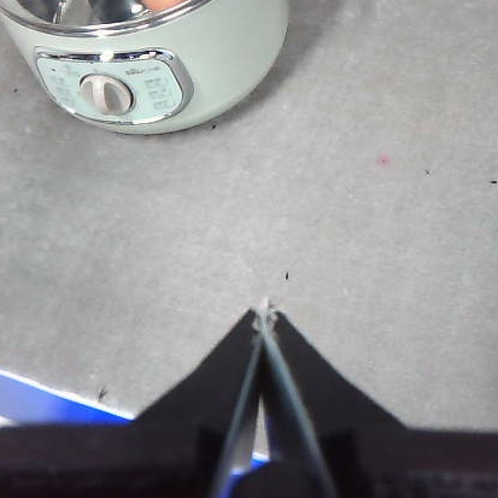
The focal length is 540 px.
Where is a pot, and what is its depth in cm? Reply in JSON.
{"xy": [147, 30], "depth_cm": 37.7}
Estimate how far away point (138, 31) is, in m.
0.376
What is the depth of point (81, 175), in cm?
49.3
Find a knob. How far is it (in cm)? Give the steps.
Location: (105, 92)
Edge pixels: (88, 75), (124, 111)
Size in the image = √((124 - 88)² + (111 - 75)²) = 51 px
Actual size ≈ 3.7 cm
Depth = focal length · actual size / size in the image = 540 · 3.7 / 51 = 39.2 cm
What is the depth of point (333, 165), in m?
0.468
